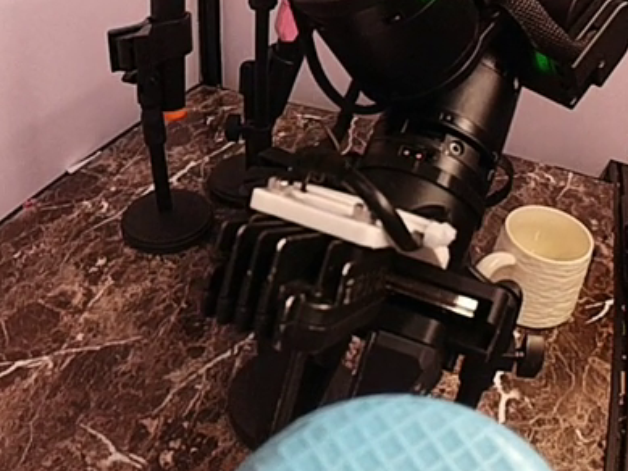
From the camera's viewpoint, the farther of point (575, 94) and point (33, 141) is point (33, 141).
Measured in 3D, the distance from point (52, 175) to point (41, 202) is 3.0 in.
From the lens, point (52, 175) is about 28.4 in away.
In the comparison between point (507, 31) and point (60, 428), the closer to the camera is point (507, 31).
Seen from the camera, point (41, 202) lies at a depth of 26.0 in.
